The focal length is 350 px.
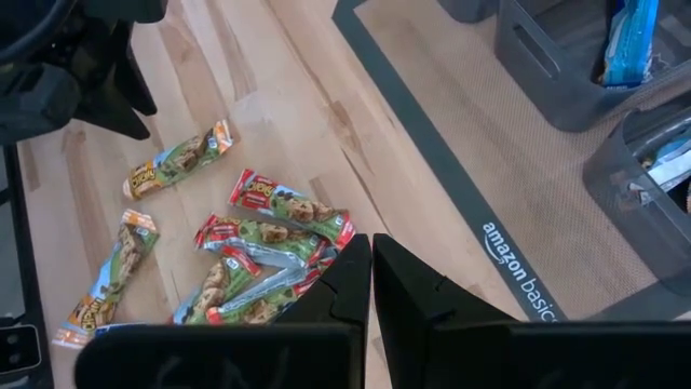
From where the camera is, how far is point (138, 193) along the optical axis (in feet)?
1.226

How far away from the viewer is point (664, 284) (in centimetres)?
25.9

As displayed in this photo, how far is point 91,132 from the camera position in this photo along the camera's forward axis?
428mm

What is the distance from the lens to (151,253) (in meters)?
0.361

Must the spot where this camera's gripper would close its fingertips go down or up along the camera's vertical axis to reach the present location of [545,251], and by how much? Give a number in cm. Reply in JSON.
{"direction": "down", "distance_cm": 3.0}

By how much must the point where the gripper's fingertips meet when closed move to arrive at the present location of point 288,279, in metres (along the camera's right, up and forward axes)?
(-0.058, -0.058, 0.199)

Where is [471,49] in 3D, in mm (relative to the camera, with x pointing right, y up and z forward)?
(127, 141, 347)

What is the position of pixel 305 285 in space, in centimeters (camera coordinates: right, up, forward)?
(-3.2, -7.9, 29.7)

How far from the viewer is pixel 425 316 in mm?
62

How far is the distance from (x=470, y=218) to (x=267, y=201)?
0.601ft

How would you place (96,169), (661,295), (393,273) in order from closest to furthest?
(393,273) < (661,295) < (96,169)

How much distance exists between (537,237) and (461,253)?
6.2 centimetres

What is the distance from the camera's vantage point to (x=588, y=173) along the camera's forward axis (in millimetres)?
280

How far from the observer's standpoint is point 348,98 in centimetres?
36.2

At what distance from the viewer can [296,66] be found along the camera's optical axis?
1.274 feet

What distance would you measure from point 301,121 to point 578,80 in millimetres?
241

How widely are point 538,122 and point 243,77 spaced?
12.15 inches

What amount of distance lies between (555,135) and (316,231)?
0.226m

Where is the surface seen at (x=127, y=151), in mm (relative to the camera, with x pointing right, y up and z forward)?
(-250, 46, 407)

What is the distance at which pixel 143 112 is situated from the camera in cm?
30.3

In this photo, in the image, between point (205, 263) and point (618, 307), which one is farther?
point (205, 263)

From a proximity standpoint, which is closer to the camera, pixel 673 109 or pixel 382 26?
pixel 673 109

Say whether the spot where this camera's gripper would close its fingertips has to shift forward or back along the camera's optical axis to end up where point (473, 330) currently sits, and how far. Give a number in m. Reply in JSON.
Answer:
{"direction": "back", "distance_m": 0.063}

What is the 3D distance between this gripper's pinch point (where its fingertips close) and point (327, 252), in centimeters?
20.2

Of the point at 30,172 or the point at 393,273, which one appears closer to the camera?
the point at 393,273

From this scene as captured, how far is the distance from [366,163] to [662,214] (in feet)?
0.718

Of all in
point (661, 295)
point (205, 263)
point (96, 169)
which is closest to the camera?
point (661, 295)
